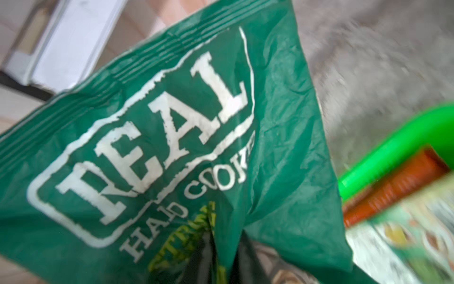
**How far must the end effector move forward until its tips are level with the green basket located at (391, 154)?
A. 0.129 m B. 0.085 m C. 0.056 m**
B. 0.085 m

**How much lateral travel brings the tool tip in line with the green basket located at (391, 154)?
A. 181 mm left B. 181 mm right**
B. 181 mm right

